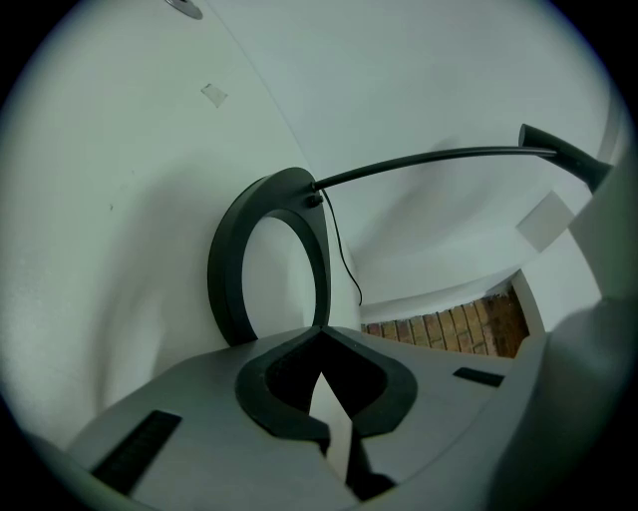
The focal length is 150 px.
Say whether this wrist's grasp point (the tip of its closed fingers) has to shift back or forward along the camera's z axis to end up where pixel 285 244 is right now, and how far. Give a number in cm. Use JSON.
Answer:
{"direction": "forward", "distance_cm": 2.9}

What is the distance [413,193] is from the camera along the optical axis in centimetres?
28.5

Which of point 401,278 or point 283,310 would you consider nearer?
point 283,310

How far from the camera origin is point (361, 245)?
0.429 m

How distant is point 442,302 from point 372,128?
57.1cm

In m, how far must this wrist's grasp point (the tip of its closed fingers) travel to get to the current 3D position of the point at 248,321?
0.058

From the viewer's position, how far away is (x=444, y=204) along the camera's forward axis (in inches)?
11.54

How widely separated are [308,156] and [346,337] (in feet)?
0.936

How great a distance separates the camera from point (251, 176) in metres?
0.112

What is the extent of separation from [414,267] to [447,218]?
175 mm

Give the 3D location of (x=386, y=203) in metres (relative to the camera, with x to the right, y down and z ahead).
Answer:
(0.157, -0.117, 0.314)

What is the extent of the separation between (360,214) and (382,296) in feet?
0.814

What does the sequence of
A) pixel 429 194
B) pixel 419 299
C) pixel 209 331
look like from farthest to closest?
pixel 419 299 > pixel 429 194 > pixel 209 331

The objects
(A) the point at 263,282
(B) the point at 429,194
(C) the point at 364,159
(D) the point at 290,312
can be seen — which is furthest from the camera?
(B) the point at 429,194

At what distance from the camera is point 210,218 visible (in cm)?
7.5

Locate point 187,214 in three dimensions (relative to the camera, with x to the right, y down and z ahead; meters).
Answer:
(-0.067, -0.021, 0.062)

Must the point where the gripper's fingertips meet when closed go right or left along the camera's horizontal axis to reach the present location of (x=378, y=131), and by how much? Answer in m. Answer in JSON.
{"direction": "right", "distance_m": 0.095}

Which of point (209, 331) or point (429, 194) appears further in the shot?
point (429, 194)

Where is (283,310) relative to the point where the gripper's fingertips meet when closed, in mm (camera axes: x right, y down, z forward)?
(-36, -6, 11)

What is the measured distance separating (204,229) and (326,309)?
0.150 metres

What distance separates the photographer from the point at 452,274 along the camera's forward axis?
1.156 feet

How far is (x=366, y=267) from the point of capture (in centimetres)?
48.9

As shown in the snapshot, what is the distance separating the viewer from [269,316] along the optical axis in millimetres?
104

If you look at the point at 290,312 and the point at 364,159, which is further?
the point at 364,159

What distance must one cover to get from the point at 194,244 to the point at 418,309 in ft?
2.050

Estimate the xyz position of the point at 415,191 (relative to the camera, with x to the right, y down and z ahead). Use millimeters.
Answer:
(215, -139, 280)

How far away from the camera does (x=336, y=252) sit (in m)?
0.310
